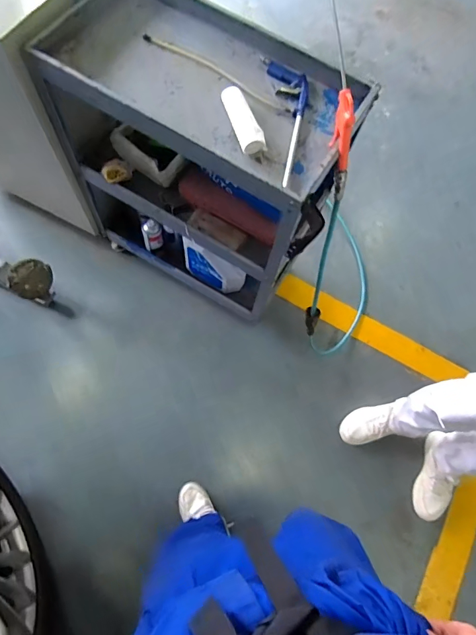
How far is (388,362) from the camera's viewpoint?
149.8 centimetres

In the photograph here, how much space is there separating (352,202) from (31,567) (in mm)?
1761

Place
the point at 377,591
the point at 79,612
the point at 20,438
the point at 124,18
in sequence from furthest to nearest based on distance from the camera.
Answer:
the point at 20,438 → the point at 79,612 → the point at 124,18 → the point at 377,591

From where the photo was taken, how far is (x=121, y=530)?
124.5 centimetres

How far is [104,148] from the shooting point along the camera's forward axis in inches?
45.95

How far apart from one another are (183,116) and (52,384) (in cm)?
101.4

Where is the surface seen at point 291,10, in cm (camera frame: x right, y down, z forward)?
(29.4, -169.9, 219.1)

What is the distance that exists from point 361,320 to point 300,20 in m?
1.729

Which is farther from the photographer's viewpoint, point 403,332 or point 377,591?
point 403,332

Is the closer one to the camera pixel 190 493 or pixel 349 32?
pixel 190 493

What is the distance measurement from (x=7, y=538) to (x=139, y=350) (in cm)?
67.1

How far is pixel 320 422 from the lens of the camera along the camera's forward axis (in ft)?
4.552

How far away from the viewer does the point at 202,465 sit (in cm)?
131.5

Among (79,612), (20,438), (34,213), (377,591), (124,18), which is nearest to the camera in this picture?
(377,591)

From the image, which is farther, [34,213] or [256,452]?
[34,213]

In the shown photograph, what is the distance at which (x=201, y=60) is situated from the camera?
0.921 metres

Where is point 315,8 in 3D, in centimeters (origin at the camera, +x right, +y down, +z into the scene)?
(42.2, -167.9, 215.2)

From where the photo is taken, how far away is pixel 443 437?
4.113ft

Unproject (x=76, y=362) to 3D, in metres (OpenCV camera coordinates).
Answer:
(-0.588, 0.162, 1.442)

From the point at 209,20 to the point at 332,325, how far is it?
1049mm

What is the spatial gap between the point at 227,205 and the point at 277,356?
586 mm

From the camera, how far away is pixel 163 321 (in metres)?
1.492

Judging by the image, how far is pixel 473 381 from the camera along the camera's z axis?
0.888m
